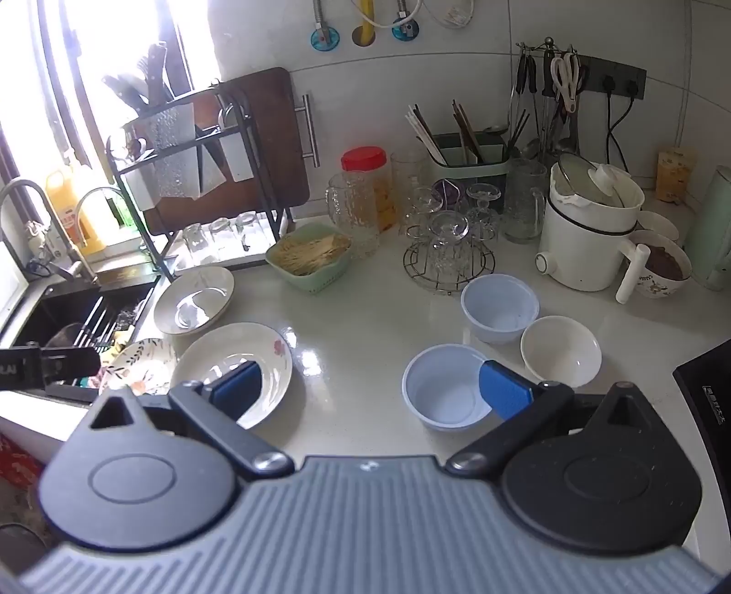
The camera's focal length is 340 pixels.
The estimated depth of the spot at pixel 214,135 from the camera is 0.502 m.
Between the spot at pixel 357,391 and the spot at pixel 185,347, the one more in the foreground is the spot at pixel 357,391.
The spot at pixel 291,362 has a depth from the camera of 0.451 m.
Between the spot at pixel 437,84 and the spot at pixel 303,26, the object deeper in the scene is the spot at pixel 437,84.
